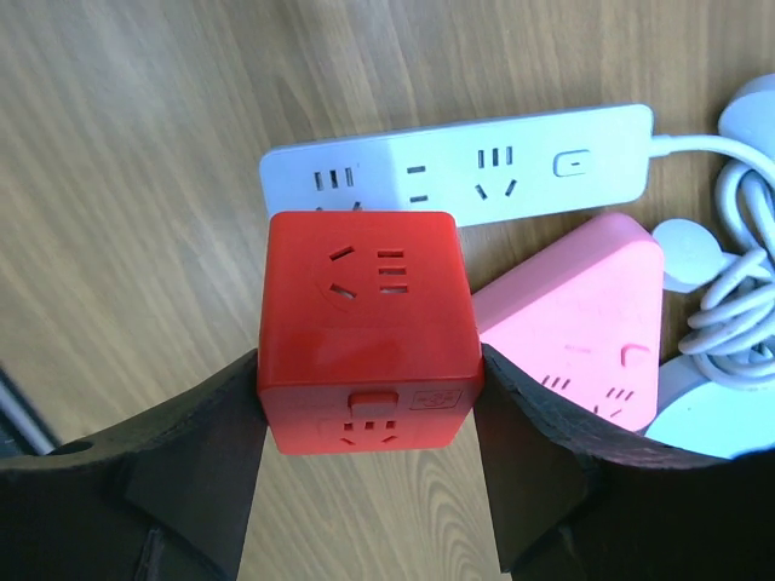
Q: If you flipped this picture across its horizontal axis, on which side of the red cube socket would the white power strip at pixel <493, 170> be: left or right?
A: Right.
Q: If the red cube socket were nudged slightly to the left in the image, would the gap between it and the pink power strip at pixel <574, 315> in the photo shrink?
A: No.
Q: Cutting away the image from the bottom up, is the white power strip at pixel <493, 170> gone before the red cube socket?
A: No.
